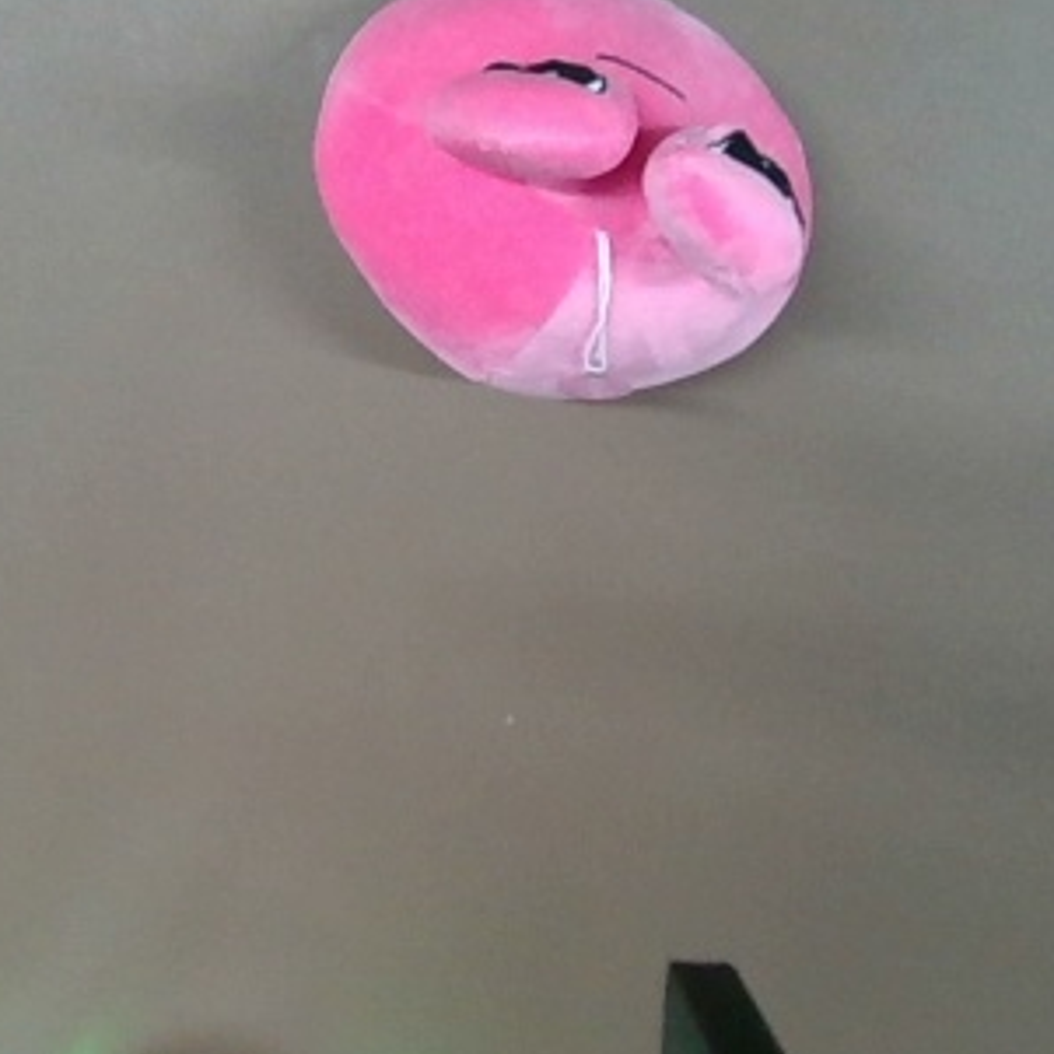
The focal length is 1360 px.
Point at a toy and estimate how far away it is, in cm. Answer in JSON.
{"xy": [562, 176], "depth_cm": 40.4}
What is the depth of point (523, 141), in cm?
39.2
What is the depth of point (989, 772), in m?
0.616
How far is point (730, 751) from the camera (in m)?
0.625
